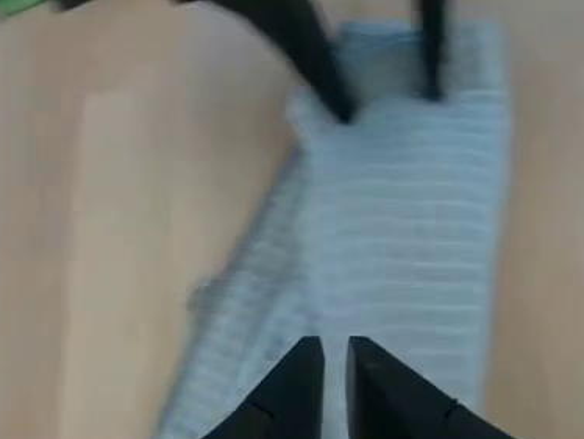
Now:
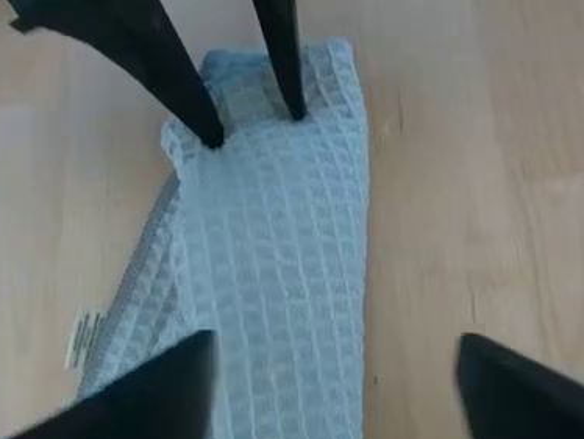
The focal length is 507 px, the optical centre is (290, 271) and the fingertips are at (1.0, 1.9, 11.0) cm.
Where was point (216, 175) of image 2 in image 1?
[349, 150]
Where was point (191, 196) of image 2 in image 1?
[323, 168]
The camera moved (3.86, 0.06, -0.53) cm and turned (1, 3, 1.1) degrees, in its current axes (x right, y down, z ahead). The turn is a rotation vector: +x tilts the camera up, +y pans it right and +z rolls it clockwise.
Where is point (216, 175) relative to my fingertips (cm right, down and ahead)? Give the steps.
In image 1: (349, 150)
Lens distortion: small
Without the rotation = (349, 150) rotated by (-1, -3, -1.1) degrees = (320, 159)
Shift in x = 320 - 216 = 104 px
Pixels from centre = 320 - 290 = 30 px
Depth = (focal length · move right - pixels from centre · move ahead) / shift = (507 · 3.86 - 30 · (-0.53)) / 104 = (1957.02 - (-15.9)) / 104 = 1972.92 / 104 = 19.0 cm
Right of the camera = (x - centre x) · depth / focal length = (216 - 290) · 19.0 / 507 = -2.8 cm
Down from the camera = (y - centre y) · depth / focal length = (175 - 271) · 19.0 / 507 = -3.6 cm
From the fingertips = (right, down, depth) - fingertips = (-2.8, -3.6, 19.0) - (1.0, 1.9, 11.0) = (-3.8, -5.5, 8.0) cm
If I closed now, would that point be between the fingertips? no
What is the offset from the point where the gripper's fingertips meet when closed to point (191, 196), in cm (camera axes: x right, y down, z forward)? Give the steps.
In image 1: (323, 168)
Lens distortion: small
Without the rotation = (323, 168) rotated by (-1, -3, -1.1) degrees = (294, 177)
Shift in x = 294 - 191 = 103 px
Pixels from centre = 294 - 290 = 4 px
Depth = (focal length · move right - pixels from centre · move ahead) / shift = (507 · 3.86 - 4 · (-0.53)) / 103 = (1957.02 - (-2.12)) / 103 = 1959.14 / 103 = 19.0 cm
Right of the camera = (x - centre x) · depth / focal length = (191 - 290) · 19.0 / 507 = -3.7 cm
Down from the camera = (y - centre y) · depth / focal length = (196 - 271) · 19.0 / 507 = -2.8 cm
From the fingertips = (right, down, depth) - fingertips = (-3.7, -2.8, 19.0) - (1.0, 1.9, 11.0) = (-4.7, -4.7, 8.0) cm
If I closed now, would that point be between the fingertips? no
